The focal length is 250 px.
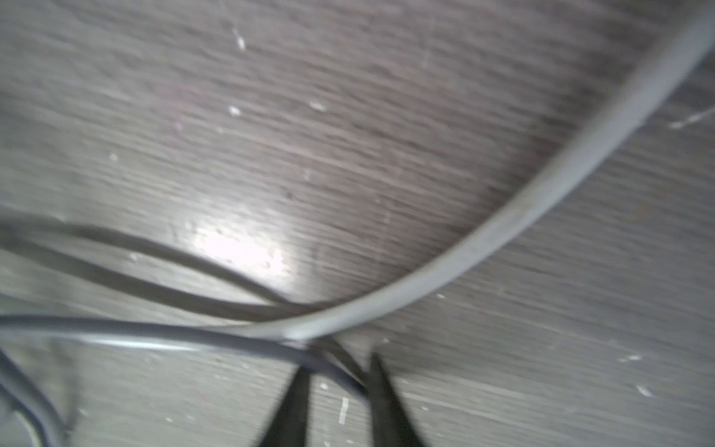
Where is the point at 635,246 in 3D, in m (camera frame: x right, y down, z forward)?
(0.079, 0.005, 0.067)

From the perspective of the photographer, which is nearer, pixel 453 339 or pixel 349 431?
pixel 453 339

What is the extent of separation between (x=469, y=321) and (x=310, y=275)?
2.10 inches

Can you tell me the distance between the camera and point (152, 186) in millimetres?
71

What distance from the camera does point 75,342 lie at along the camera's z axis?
0.326ft

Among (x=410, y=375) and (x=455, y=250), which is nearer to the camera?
(x=455, y=250)

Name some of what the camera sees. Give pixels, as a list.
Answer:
- dark cable (162,332)

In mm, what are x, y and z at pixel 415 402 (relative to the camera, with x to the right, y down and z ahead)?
(28, 65, 98)

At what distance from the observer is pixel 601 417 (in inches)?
3.66

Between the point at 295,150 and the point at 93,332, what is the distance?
8.9 centimetres

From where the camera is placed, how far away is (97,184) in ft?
0.236

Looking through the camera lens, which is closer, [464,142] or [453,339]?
[464,142]

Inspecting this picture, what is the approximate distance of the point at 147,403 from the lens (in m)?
0.112

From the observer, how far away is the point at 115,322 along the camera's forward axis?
8.4 centimetres

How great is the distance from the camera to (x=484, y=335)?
0.272 feet

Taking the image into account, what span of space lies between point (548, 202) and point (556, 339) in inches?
1.82

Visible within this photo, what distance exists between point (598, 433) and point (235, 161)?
15.9cm

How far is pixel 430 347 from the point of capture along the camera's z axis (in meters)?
0.087
